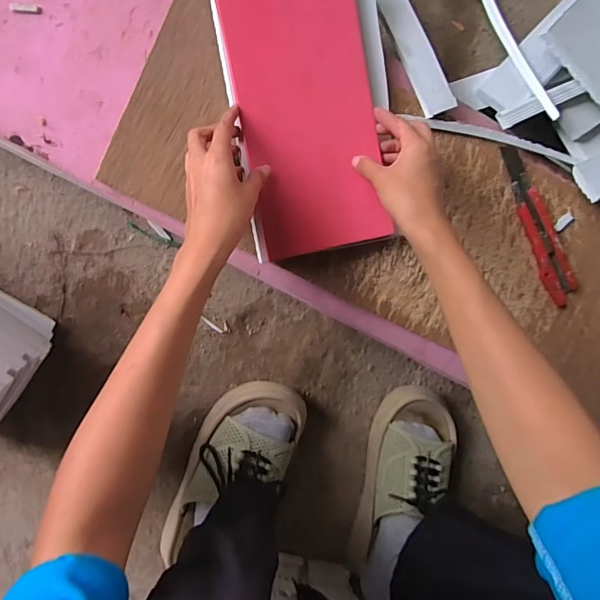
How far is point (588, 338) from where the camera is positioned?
0.548 m

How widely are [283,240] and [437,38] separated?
332 millimetres

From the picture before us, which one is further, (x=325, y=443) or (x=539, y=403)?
(x=325, y=443)

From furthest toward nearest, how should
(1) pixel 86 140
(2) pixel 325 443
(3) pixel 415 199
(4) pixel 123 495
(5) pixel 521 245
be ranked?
(2) pixel 325 443 → (5) pixel 521 245 → (1) pixel 86 140 → (3) pixel 415 199 → (4) pixel 123 495

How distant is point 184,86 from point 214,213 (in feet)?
0.536

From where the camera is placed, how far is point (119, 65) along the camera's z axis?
407 millimetres

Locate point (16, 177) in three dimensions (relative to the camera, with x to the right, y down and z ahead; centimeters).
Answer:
(-30.7, -13.2, 45.3)

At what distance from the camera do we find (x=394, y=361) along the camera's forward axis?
57.9cm

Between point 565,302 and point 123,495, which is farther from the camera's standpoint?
point 565,302

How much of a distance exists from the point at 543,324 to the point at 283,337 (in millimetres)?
299

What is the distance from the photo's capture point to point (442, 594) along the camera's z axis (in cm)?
46.5

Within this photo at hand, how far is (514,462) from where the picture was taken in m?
0.332

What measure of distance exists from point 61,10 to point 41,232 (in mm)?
223

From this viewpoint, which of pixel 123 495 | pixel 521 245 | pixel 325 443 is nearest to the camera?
pixel 123 495

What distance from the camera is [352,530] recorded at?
59.3 centimetres

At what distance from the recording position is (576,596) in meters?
0.269

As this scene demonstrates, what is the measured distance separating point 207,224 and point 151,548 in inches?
16.69

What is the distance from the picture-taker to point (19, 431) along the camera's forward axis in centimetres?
50.1

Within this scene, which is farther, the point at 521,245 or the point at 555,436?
the point at 521,245

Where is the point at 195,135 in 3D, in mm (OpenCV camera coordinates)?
(-94, -147, 382)

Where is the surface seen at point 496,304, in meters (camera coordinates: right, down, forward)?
(0.146, 0.002, 0.346)

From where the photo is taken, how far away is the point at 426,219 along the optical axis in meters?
0.362

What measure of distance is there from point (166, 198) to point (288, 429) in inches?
11.27
